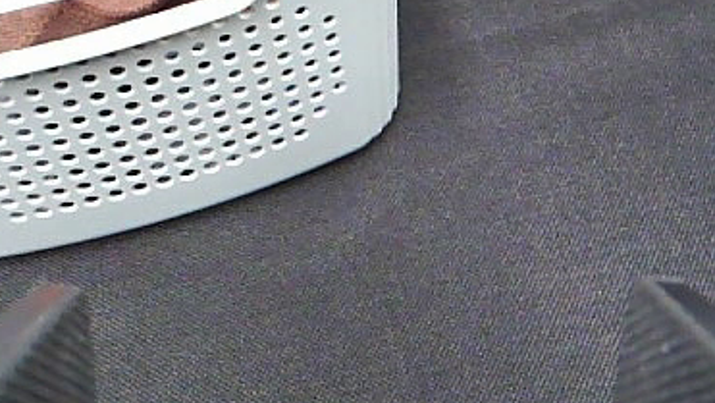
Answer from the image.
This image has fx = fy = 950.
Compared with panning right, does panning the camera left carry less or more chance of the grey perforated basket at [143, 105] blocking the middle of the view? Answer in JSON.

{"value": "more"}

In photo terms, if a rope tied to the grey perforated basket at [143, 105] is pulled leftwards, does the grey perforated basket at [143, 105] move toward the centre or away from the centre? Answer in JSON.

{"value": "away from the centre"}

